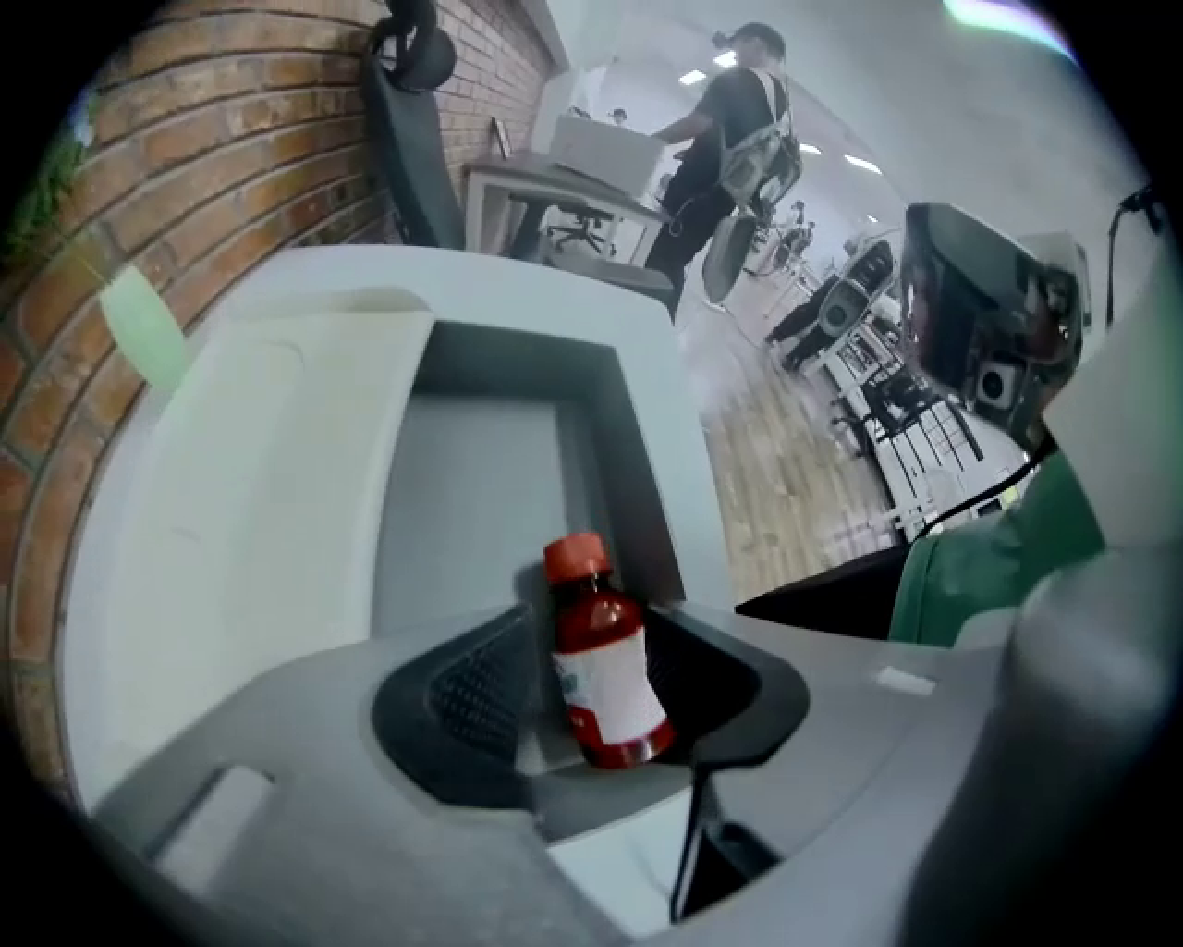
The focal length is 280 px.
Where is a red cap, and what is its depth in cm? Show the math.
Location: (573, 557)
Endpoints: (543, 565), (606, 549)
Size in pixels = sqrt((606 - 543)**2 + (565 - 549)**2) = 65 px
True size ~ 3.1 cm
Distance = focal length * true size / size in pixels = 280 * 3.1 / 65 = 13.4 cm
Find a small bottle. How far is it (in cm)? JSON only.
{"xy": [621, 725], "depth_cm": 9.1}
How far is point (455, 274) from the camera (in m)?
0.26
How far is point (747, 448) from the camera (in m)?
1.47
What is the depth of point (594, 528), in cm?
17.3
